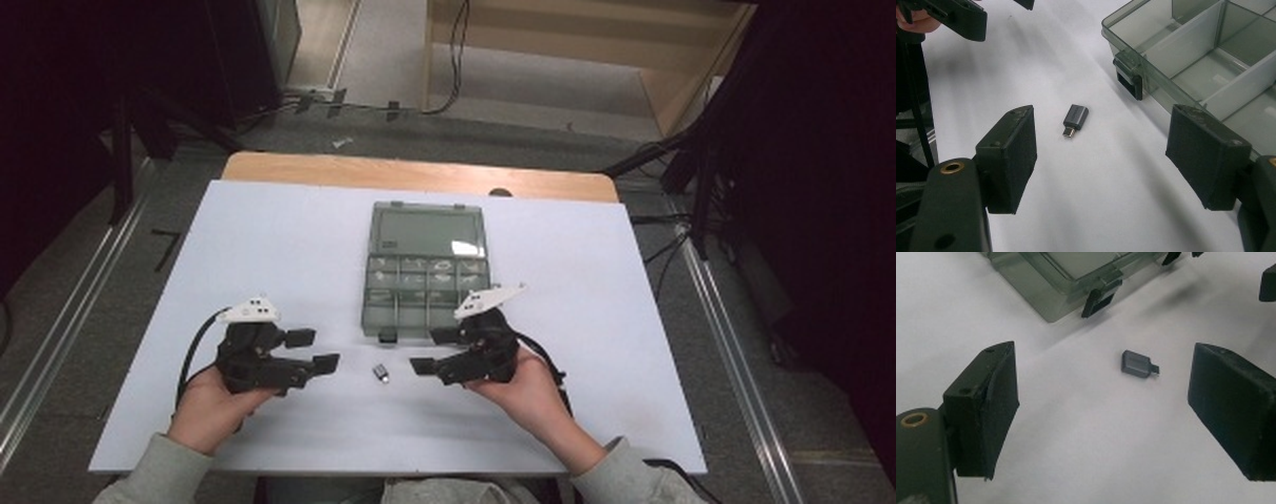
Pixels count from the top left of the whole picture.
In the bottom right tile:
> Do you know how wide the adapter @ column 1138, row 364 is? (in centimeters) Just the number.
1.5
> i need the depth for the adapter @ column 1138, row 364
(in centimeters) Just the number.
18.8
